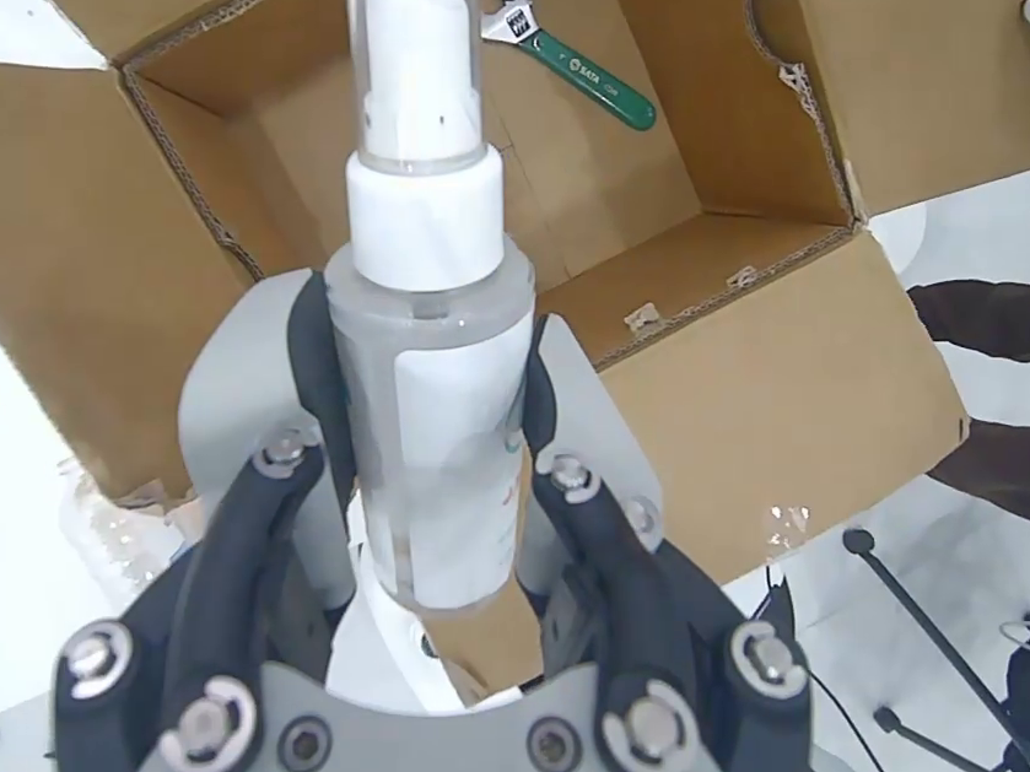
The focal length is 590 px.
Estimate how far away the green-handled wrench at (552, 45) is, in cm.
42.6
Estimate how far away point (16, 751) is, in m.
1.143
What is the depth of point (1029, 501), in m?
0.736
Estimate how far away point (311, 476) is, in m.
0.089
